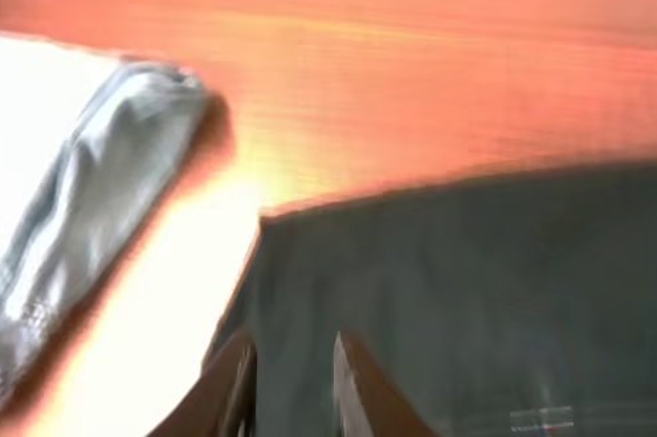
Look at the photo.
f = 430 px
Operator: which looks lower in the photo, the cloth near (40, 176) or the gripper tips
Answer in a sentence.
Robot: In the photo, the gripper tips appear lower than the cloth near (40, 176).
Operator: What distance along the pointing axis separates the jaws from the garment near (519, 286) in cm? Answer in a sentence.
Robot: Projected onto the approach axis, the distance from the fingertips to the garment near (519, 286) comes to 12.9 centimetres.
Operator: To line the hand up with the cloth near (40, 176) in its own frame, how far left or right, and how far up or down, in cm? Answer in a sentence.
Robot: The sideways and vertical offset from the gripper's axis to the cloth near (40, 176) is 15.1 centimetres left and 2.6 centimetres down.
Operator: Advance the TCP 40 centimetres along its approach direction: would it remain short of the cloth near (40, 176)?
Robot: No
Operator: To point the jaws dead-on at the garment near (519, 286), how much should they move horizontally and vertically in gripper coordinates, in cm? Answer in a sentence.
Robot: To line the gripper up with the garment near (519, 286) in its own frame, it should move 12.8 centimetres right and 8.1 centimetres down.
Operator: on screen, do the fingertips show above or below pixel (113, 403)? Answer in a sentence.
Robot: The fingertips appear above pixel (113, 403) in the photo.
